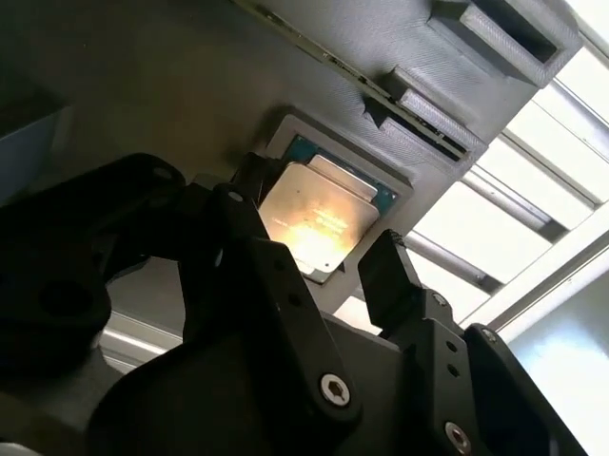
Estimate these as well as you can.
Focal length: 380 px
distance from camera to the cpu at (321, 215)? (in mm) No need to be exact. -> 146
How much farther off is the surface at (493, 275) than the surface at (415, 29)? (in mm) No need to be exact. -> 68
nearer the camera? the surface at (356, 270) or the surface at (304, 43) -> surface at (304, 43)
Which is the more faraway one, the surface at (122, 327) or the surface at (56, 82)? -> surface at (122, 327)
Are the camera and the surface at (361, 114) separated by more than 68 millimeters? -> Yes.
Q: distance between the surface at (304, 43) and the cpu at (321, 215)? (in mm) No need to be exact. -> 61
